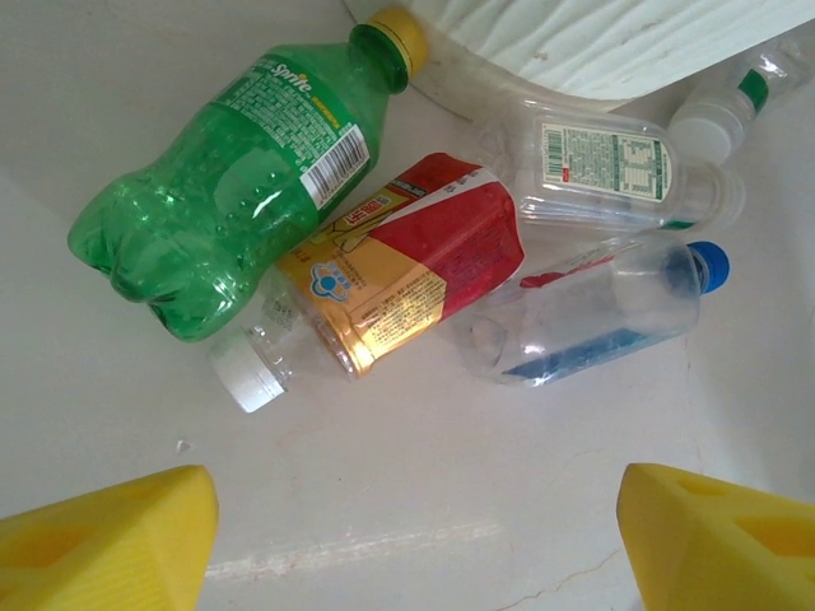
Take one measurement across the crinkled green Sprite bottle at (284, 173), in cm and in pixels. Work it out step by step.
Physical size ≈ 5.6 cm
Opposite edges: (209, 103), (328, 214)
Size in the image = sqrt((328 - 209)^2 + (214 - 103)^2) = 163 px
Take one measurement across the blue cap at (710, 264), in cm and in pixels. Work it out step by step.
Physical size ≈ 2.6 cm
Opposite edges: (705, 243), (717, 287)
Size in the image = sqrt((717 - 705)^2 + (287 - 243)^2) = 46 px
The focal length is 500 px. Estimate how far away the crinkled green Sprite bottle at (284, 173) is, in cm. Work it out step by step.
Depth = focal length * physical size / size in the image = 500 * 5.6 / 163 = 17.2 cm
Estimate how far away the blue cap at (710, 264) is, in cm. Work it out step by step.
Depth = focal length * physical size / size in the image = 500 * 2.6 / 46 = 28.3 cm
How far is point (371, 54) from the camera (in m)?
0.208
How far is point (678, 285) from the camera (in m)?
0.250
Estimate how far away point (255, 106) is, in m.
0.170
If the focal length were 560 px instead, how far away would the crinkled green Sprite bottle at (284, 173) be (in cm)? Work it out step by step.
Depth = focal length * physical size / size in the image = 560 * 5.6 / 163 = 19.2 cm
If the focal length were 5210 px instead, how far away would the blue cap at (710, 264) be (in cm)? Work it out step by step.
Depth = focal length * physical size / size in the image = 5210 * 2.6 / 46 = 294.5 cm
